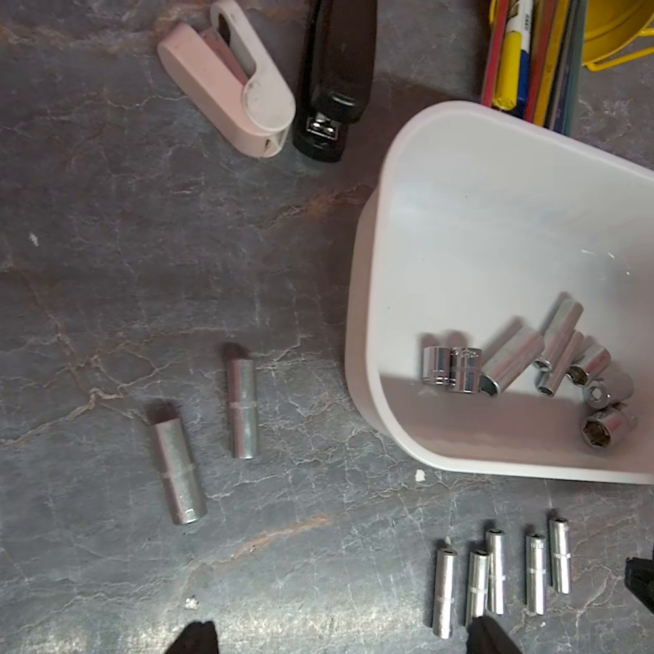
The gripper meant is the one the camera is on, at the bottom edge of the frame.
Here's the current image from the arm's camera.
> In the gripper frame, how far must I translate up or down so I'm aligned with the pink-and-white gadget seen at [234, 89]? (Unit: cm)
Shift 11.4 centimeters up.
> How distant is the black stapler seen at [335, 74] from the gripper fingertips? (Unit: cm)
approx 22.5 centimeters
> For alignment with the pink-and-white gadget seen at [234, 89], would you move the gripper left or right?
For the pink-and-white gadget seen at [234, 89], it's left.
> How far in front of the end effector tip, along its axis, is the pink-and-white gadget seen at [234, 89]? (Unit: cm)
That'd be 19.2 centimeters.
